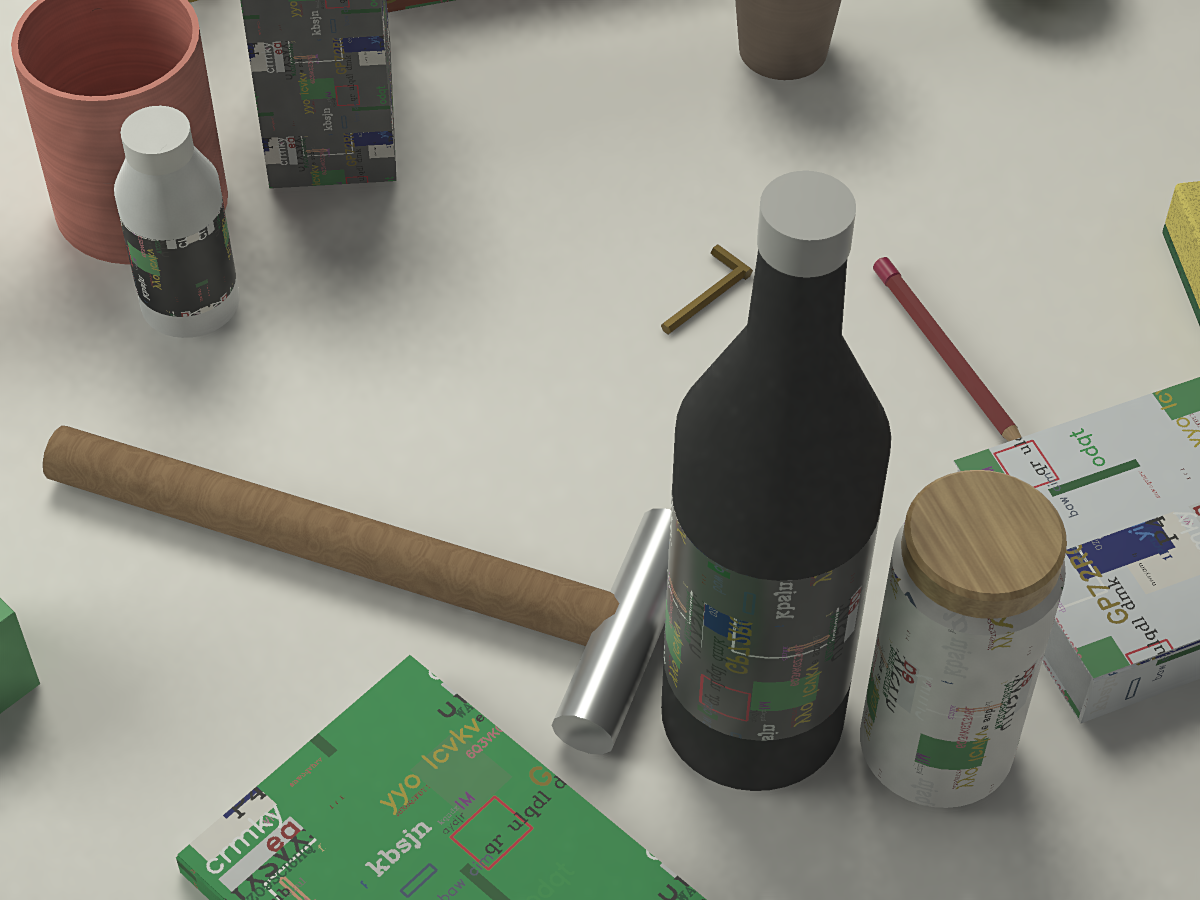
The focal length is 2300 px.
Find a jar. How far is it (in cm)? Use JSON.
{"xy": [962, 636], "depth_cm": 82.5}
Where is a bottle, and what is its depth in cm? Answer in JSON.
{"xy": [174, 226], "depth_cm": 102.0}
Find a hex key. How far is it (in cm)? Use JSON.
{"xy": [712, 291], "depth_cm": 109.1}
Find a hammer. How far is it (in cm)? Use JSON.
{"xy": [412, 566], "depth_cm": 97.2}
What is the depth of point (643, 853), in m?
0.900
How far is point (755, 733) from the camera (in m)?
0.897
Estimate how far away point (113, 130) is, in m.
1.037
